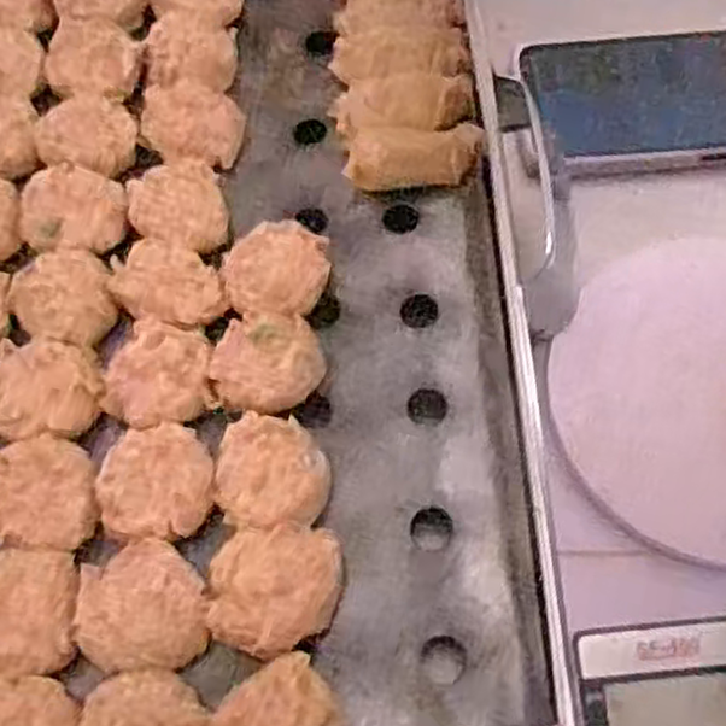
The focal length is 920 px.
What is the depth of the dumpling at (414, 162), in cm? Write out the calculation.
Edges: (345, 162), (481, 155)
True span: about 6.1 cm
Apparent span = sqrt((481 - 345)^2 + (162 - 155)^2) = 136 px
Depth = focal length * true span / apparent span = 920 * 6.1 / 136 = 41.3 cm
